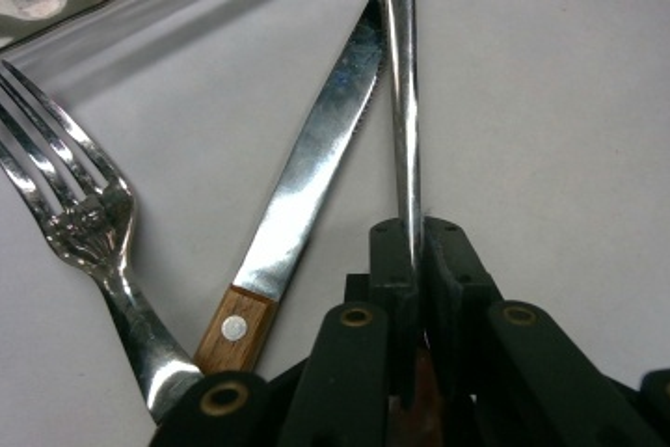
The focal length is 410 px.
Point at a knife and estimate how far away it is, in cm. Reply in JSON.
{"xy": [233, 339], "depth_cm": 9.8}
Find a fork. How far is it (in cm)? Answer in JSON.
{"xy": [88, 230], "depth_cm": 10.6}
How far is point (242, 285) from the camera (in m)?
0.104
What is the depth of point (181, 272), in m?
0.109
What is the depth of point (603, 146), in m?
0.134
